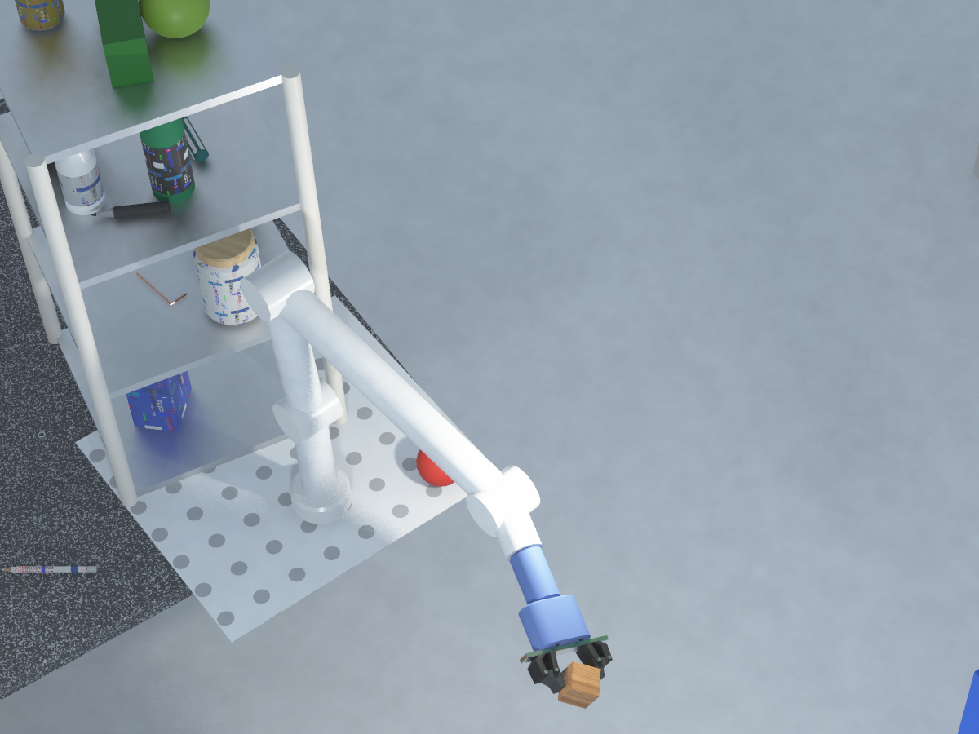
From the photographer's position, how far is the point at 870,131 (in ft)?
13.871

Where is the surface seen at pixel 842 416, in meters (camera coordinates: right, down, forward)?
(0.609, 0.085, 3.804)

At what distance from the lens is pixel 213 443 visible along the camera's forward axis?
298.6 cm

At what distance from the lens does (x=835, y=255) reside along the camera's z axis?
403.4cm

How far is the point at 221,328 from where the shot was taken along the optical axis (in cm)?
283.4

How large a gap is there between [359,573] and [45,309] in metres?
0.817

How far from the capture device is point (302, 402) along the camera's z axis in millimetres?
2736

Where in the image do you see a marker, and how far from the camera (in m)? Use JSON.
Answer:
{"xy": [135, 210], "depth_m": 2.660}

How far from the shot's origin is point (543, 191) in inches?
163.71

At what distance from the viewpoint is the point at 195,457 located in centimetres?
297.2

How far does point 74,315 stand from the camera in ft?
8.623

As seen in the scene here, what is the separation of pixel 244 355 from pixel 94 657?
73.6 cm

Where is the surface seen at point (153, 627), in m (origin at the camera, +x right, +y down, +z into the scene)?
(-0.546, 0.424, 3.582)

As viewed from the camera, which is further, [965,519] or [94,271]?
[965,519]

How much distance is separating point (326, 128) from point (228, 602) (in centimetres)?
163.2

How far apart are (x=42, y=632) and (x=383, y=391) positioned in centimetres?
58.5

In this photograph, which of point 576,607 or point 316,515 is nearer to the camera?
point 576,607

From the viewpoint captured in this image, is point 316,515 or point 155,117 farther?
point 316,515
